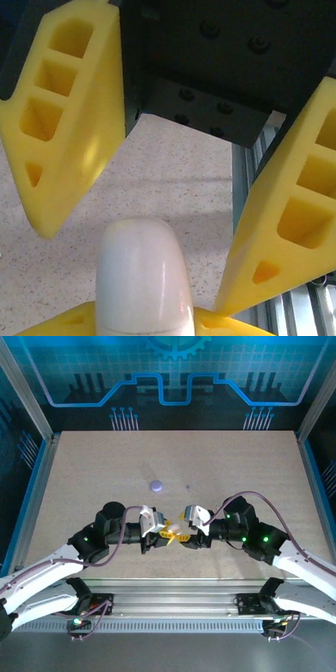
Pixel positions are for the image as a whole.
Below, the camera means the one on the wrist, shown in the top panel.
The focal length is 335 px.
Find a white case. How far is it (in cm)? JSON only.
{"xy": [144, 315], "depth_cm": 5.9}
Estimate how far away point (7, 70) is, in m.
0.09
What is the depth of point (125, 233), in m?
0.07
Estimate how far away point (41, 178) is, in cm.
8.6
